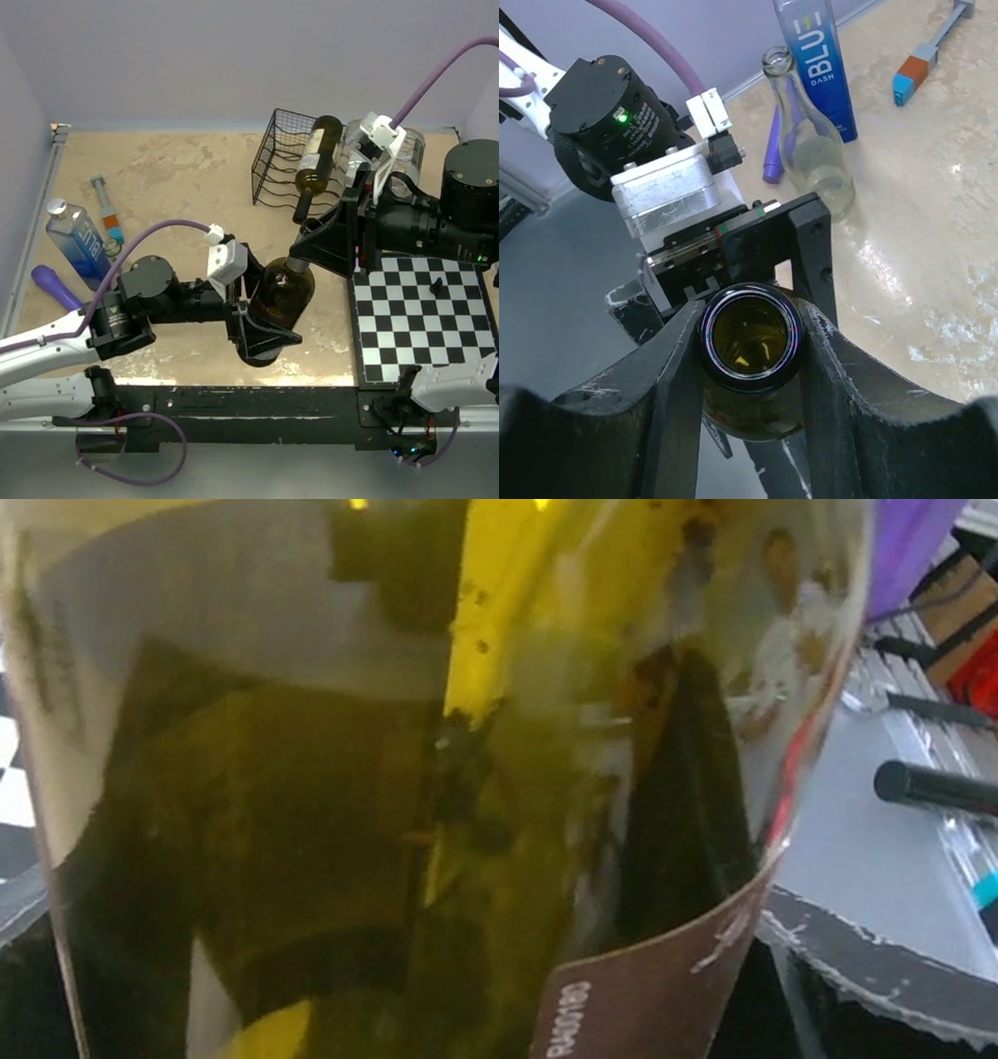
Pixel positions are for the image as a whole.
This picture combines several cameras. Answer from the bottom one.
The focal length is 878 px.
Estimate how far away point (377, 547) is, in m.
0.06
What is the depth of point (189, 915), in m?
0.07
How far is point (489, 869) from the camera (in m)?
0.07
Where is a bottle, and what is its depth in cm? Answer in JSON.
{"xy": [429, 699], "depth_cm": 6.3}
